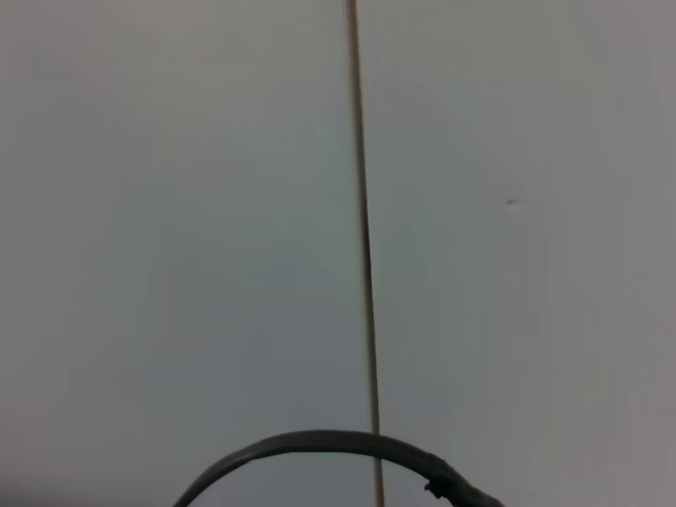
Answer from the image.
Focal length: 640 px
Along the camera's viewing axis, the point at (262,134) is 35.4 centimeters out.
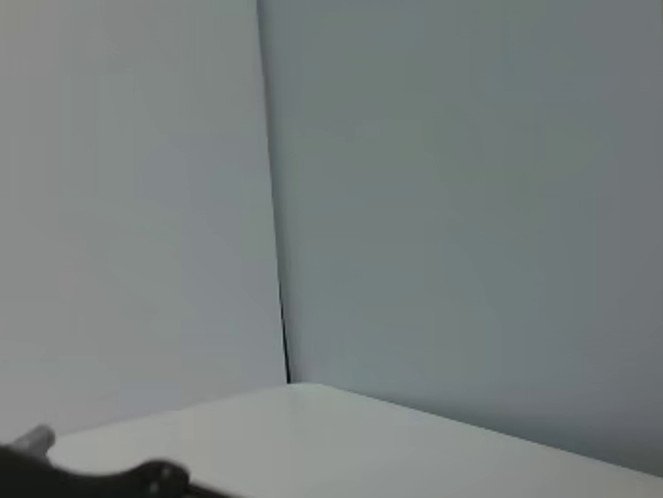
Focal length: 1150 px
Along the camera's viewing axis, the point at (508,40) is 73.8 centimeters out.
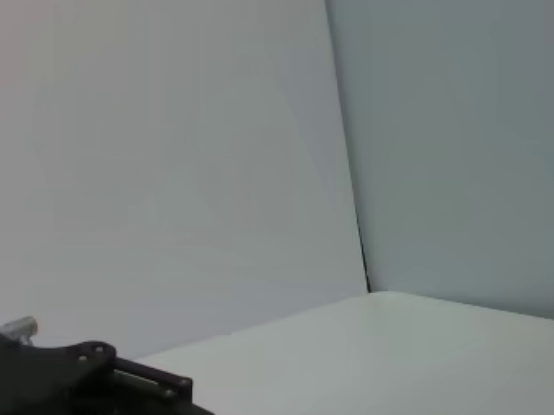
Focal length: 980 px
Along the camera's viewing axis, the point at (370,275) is 100.2 centimeters out.
